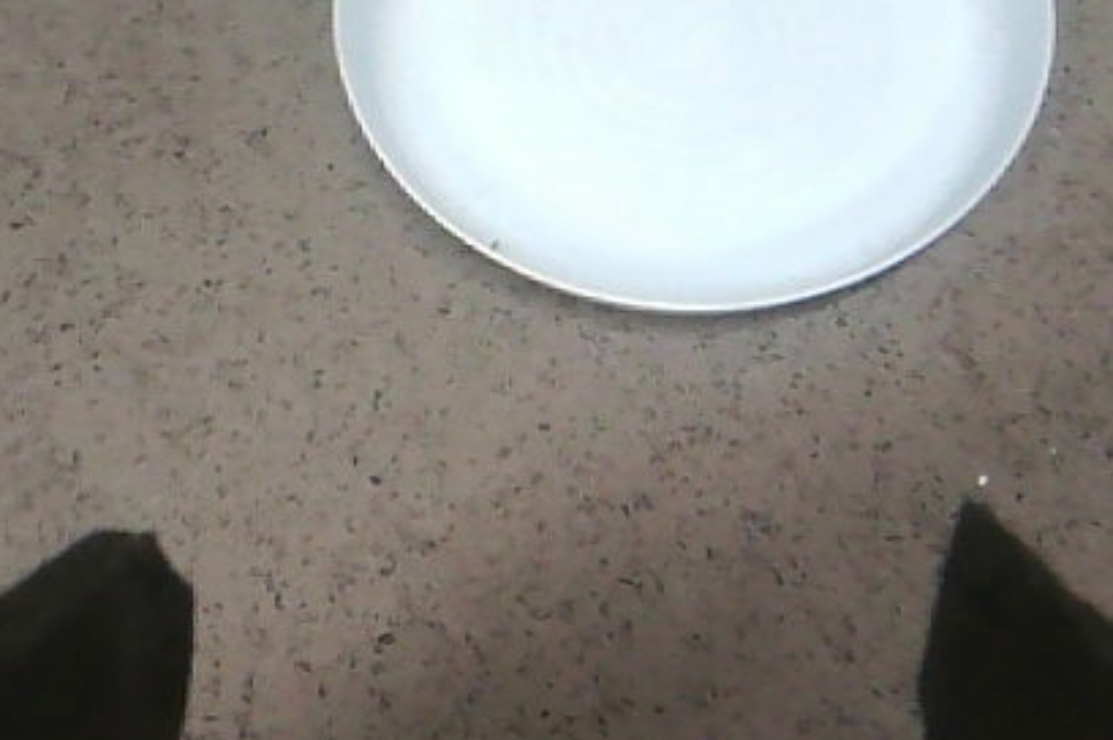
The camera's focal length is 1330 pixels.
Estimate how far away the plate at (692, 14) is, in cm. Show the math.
Physical span ≈ 18.1 cm
Edges: (336, 24), (1051, 24)
Span in pixels = 1051 - 336 = 715 px
Depth = focal length · physical span / span in pixels = 1330 · 18.1 / 715 = 33.7 cm
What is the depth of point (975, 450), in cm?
30.8
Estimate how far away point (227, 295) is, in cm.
33.1
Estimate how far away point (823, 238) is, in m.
0.33
